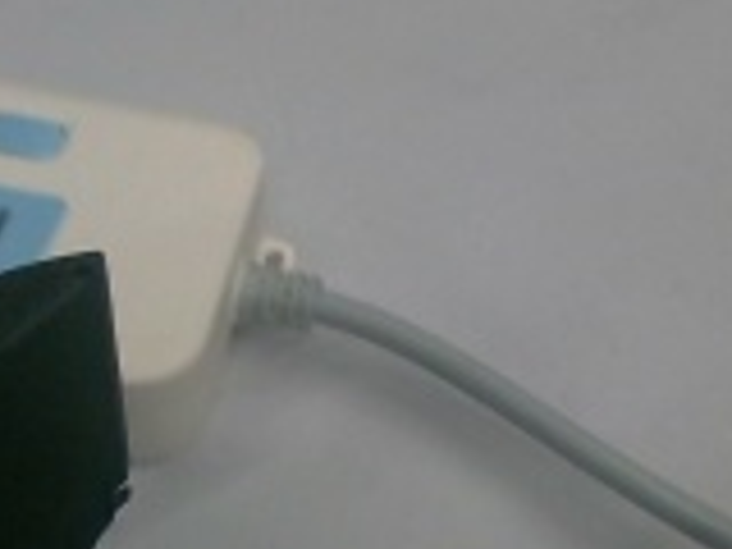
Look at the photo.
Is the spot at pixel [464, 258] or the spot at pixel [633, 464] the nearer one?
the spot at pixel [633, 464]
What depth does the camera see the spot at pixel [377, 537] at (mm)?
199 millimeters
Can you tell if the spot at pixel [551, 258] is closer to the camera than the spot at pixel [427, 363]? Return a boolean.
false
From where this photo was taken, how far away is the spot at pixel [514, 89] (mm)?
295 millimeters
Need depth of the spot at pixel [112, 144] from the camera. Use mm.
222 millimeters
